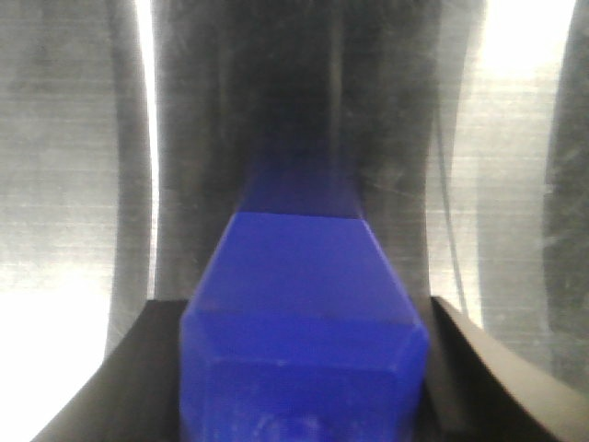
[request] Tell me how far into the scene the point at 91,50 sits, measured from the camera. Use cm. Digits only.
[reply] 13.9
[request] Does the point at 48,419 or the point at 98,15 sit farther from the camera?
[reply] point at 48,419
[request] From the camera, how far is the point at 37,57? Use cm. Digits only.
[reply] 13.9
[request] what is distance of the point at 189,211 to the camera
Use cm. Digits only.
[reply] 15.1
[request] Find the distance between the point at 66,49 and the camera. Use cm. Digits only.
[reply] 13.9
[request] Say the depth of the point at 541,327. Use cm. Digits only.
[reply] 16.0
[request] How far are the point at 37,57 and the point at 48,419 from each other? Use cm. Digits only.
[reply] 12.9
